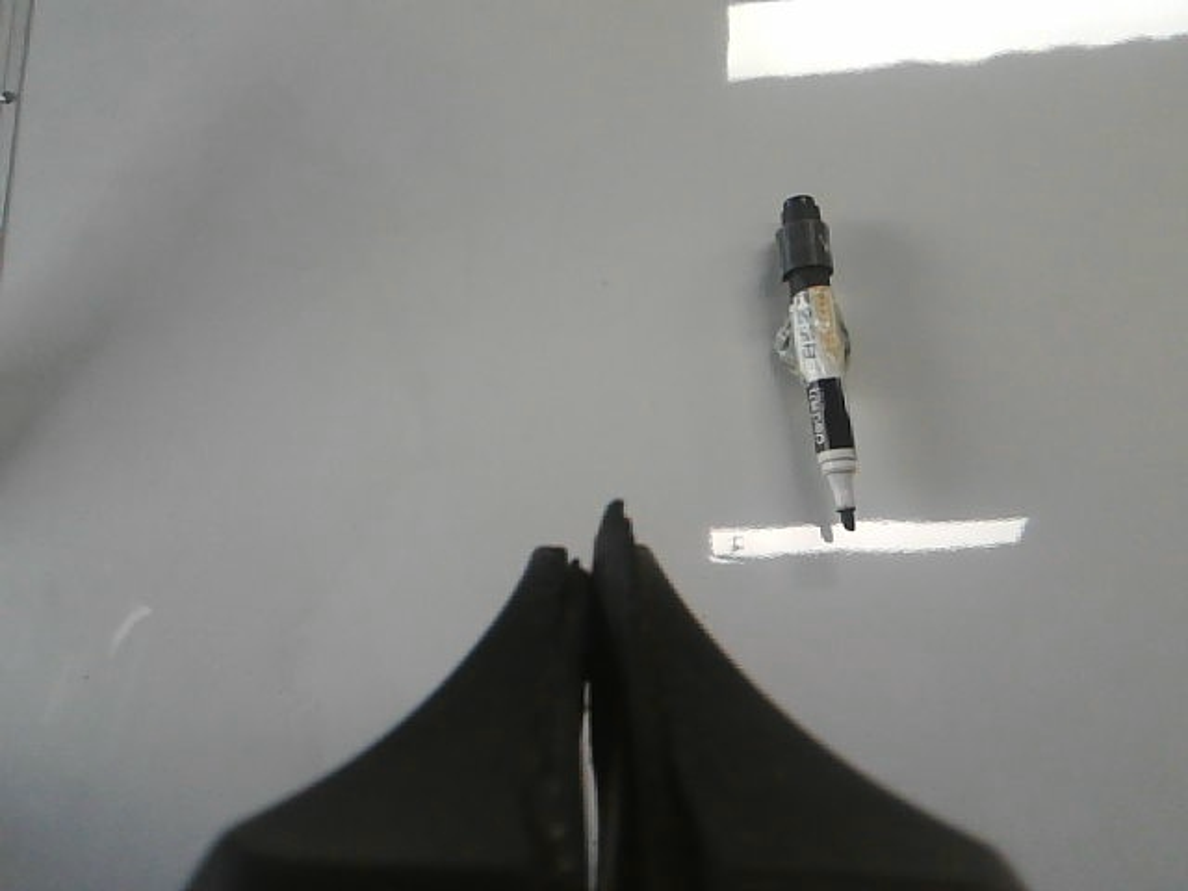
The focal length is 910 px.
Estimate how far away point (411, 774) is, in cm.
6.7
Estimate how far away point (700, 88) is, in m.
0.42
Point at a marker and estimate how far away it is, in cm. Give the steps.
Location: (813, 344)
Endpoints: (800, 195), (822, 475)
Apparent span = √((822 − 800)² + (475 − 195)²) = 281 px
Physical span ≈ 11.2 cm
Depth = focal length × physical span ÷ apparent span = 910 × 11.2 ÷ 281 = 36.3 cm
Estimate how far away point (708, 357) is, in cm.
38.5
